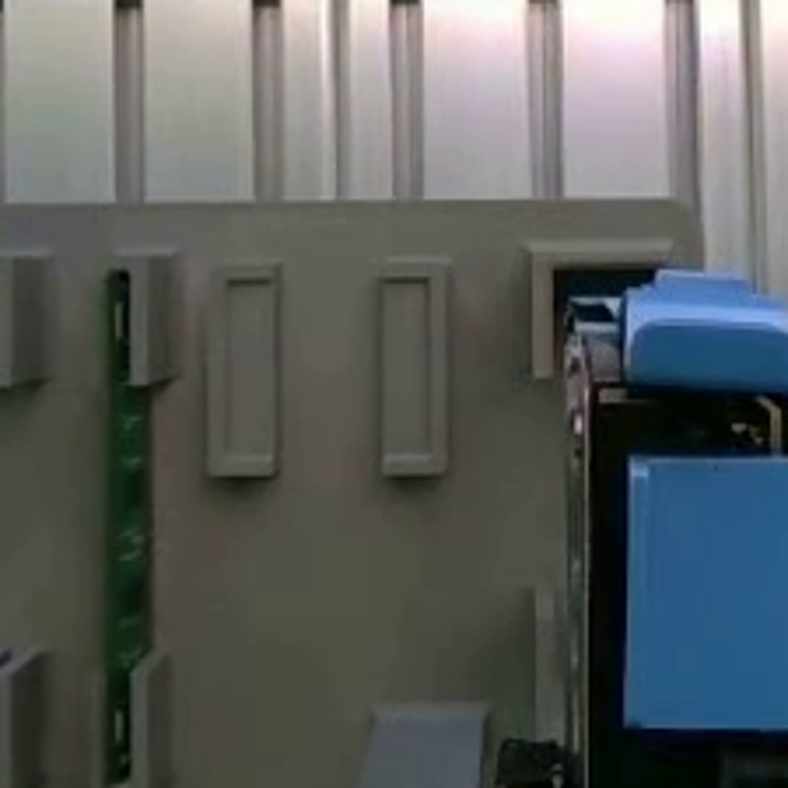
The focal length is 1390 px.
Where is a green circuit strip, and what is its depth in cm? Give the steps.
Pixel: (127, 520)
Edges: (127, 274), (127, 779)
Span in pixels = 779 - 274 = 505 px
Real span ~ 13.4 cm
Depth = focal length * real span / span in pixels = 1390 * 13.4 / 505 = 36.9 cm
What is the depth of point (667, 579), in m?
0.120
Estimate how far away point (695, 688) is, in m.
0.120
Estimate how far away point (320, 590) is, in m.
0.384
